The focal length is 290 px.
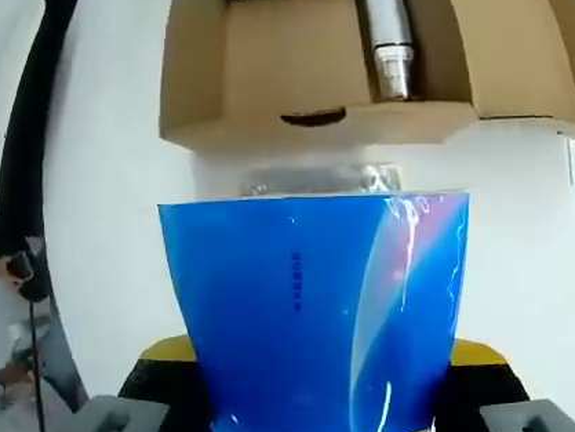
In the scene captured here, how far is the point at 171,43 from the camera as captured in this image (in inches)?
5.05

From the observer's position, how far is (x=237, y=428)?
0.245 feet

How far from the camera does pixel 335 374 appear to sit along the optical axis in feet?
0.22

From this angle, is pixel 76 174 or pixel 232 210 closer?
pixel 232 210

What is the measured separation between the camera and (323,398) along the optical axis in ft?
0.23

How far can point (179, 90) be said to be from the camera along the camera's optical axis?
14.1 centimetres

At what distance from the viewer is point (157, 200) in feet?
0.76

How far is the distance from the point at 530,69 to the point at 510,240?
137mm

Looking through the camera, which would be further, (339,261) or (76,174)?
(76,174)

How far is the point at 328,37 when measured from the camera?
0.19 m

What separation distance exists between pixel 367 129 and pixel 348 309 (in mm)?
106

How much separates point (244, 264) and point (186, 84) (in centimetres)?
12.8

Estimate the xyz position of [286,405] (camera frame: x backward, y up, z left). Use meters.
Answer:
(-0.071, -0.054, 0.002)

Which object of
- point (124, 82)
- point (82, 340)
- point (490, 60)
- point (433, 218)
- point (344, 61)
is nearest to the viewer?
point (433, 218)

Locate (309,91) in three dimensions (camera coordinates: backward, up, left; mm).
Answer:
(-199, 91, -15)

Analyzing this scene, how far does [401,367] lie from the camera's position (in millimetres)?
66

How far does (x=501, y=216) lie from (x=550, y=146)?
0.09 m

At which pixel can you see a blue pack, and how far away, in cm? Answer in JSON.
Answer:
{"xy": [312, 342], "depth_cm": 6.8}
